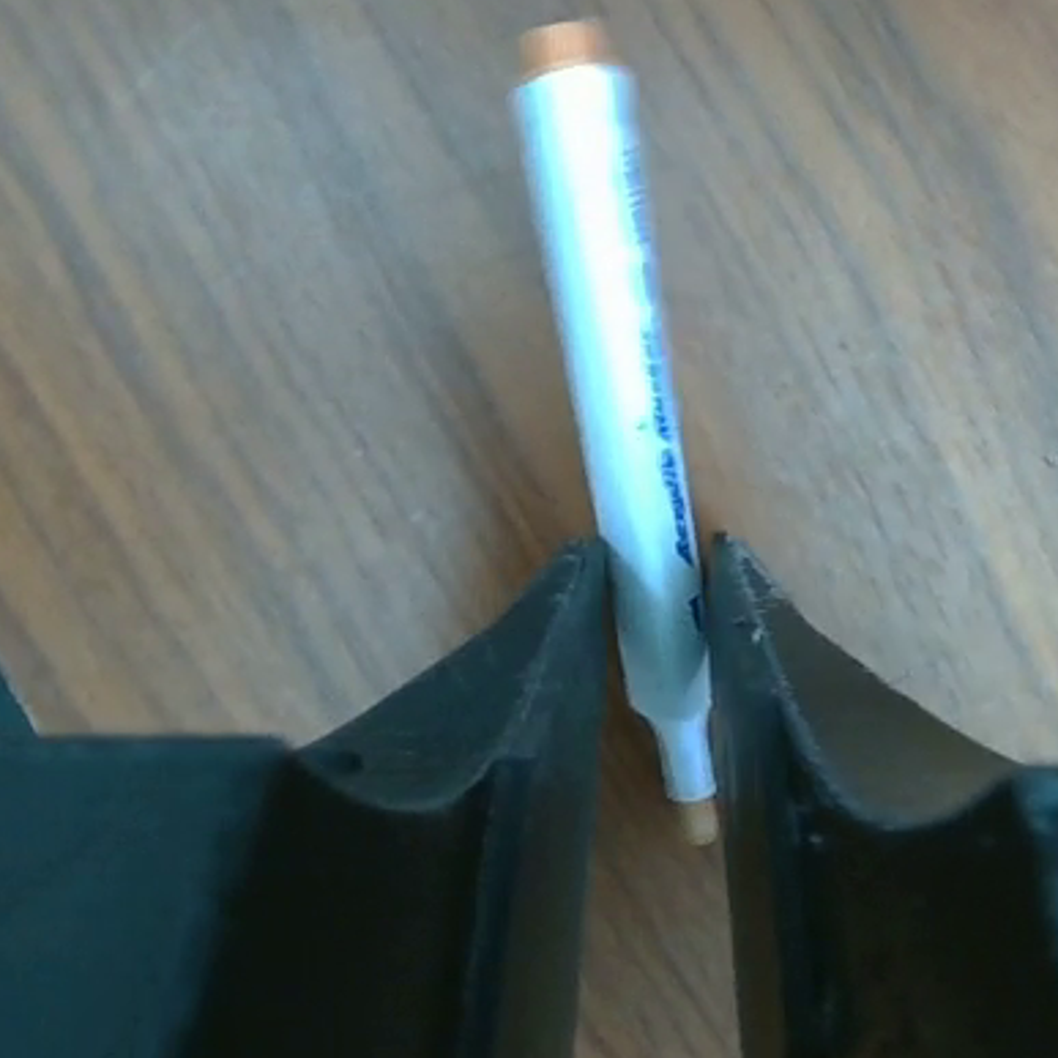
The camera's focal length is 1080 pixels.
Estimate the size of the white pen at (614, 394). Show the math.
True size ≈ 10.5 cm
Edge pixels: (562, 27), (673, 798)
Size in the image = √((673 − 562)² + (798 − 27)²) = 779 px
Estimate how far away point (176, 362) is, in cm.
14.6
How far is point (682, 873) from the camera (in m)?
0.16
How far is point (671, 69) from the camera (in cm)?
14.4
